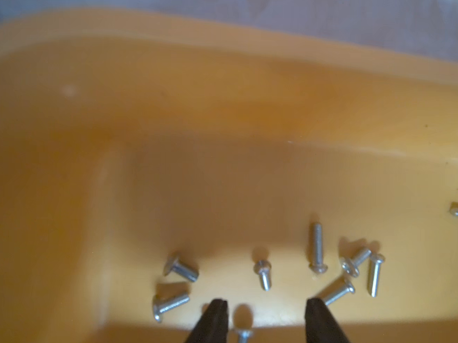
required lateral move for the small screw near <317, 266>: Right
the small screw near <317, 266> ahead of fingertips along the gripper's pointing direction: 2.9 centimeters
